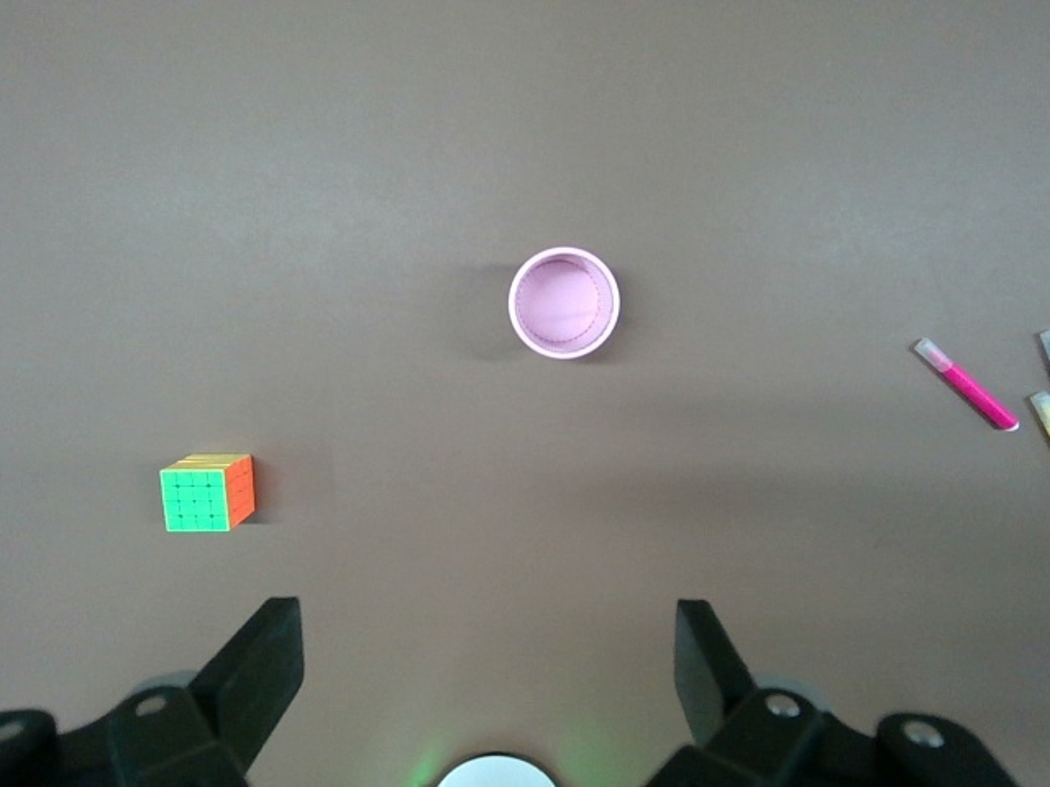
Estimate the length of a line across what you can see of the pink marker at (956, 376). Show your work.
Physical span ≈ 13.4 cm
Endpoints: (920, 342), (1015, 431)
Span in pixels = √((1015 - 920)² + (431 - 342)²) = 130 px
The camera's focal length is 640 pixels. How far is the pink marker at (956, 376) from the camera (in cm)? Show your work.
Depth = focal length × physical span / span in pixels = 640 × 13.4 / 130 = 66.0 cm
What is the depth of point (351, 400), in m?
0.627
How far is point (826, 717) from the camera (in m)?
0.106
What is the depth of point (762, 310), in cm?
61.5
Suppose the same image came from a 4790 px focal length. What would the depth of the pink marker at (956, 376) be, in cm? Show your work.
Depth = focal length × physical span / span in pixels = 4790 × 13.4 / 130 = 493.7 cm
